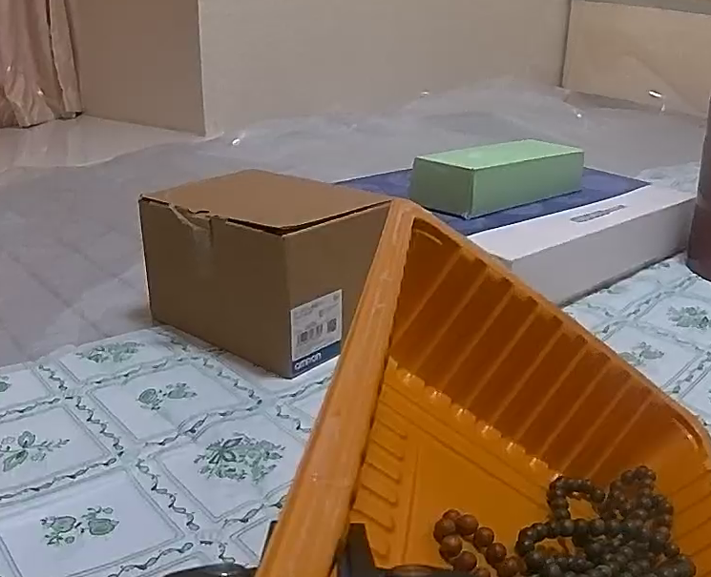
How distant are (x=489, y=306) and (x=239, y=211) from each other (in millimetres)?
212

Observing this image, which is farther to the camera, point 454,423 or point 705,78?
point 705,78

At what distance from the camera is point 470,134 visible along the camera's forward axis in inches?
49.48

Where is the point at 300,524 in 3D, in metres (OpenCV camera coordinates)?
(-0.009, 0.041, 0.118)

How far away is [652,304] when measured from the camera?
588 millimetres

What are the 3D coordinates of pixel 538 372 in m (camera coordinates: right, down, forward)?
(0.090, 0.040, 0.338)

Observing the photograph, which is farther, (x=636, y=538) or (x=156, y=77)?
(x=156, y=77)

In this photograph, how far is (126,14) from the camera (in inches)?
57.03

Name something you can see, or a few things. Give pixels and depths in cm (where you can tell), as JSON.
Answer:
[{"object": "wooden bead strands", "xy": [579, 533]}, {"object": "orange ribbed plastic tray", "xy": [493, 371], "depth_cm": 33.7}]

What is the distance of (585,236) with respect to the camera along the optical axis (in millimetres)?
588

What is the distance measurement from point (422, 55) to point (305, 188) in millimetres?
1197

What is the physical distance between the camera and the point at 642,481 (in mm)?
323

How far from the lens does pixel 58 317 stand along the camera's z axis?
558 millimetres

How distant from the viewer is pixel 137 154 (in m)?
1.176

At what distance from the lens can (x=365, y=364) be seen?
7.28 inches

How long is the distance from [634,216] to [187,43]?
965mm

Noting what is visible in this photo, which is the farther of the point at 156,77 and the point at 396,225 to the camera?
the point at 156,77

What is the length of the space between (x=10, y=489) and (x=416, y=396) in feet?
0.723
